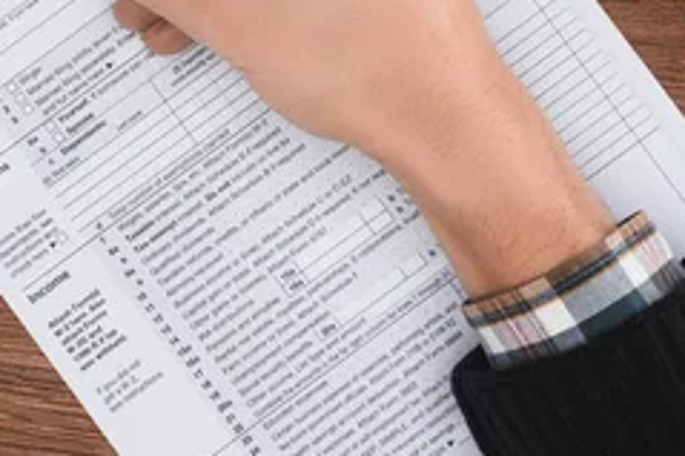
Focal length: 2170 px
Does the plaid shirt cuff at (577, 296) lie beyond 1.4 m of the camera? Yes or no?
no

